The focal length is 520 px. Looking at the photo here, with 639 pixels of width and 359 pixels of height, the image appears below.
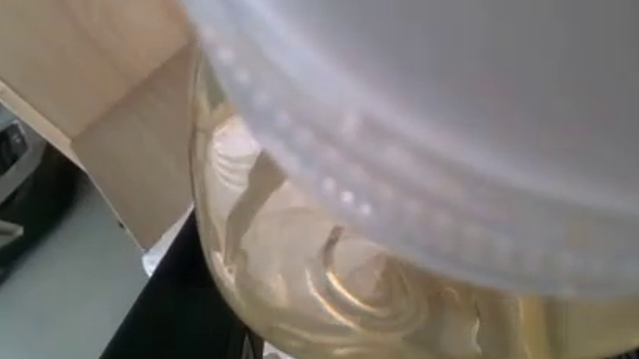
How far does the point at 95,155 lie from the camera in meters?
0.716

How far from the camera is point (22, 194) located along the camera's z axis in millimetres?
1715

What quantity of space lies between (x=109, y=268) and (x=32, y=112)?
1022 millimetres

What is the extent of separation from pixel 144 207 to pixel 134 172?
0.233ft

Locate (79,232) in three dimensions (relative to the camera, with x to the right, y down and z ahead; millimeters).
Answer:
(-789, 172, 1784)

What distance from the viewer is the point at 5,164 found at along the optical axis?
1.836 m

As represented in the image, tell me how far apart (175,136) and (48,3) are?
9.23 inches

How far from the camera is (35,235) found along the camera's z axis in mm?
1769

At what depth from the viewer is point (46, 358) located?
4.908 ft

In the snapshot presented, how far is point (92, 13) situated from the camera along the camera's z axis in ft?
2.324

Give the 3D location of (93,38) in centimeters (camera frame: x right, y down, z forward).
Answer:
(-30.9, -19.5, 72.5)

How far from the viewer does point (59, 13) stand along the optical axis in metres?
0.687

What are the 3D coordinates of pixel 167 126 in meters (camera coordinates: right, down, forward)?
(-0.198, -0.071, 0.694)

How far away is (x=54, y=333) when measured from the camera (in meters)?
1.545

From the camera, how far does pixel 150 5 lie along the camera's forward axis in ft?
2.437

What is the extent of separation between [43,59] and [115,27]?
0.101 m
